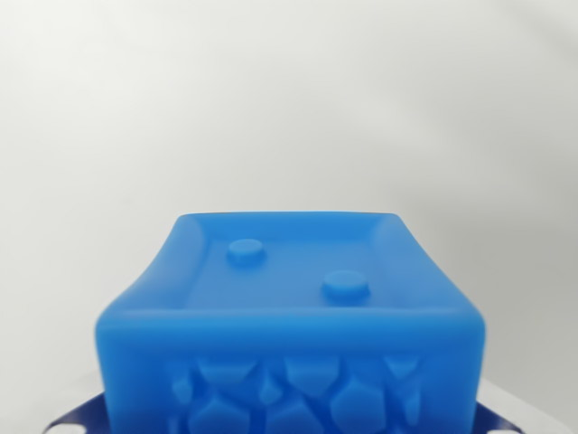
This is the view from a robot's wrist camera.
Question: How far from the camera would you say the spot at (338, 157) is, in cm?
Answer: 24.4 cm

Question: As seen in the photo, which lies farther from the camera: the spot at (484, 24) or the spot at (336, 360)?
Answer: the spot at (484, 24)

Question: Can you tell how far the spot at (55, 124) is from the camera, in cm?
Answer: 23.7 cm

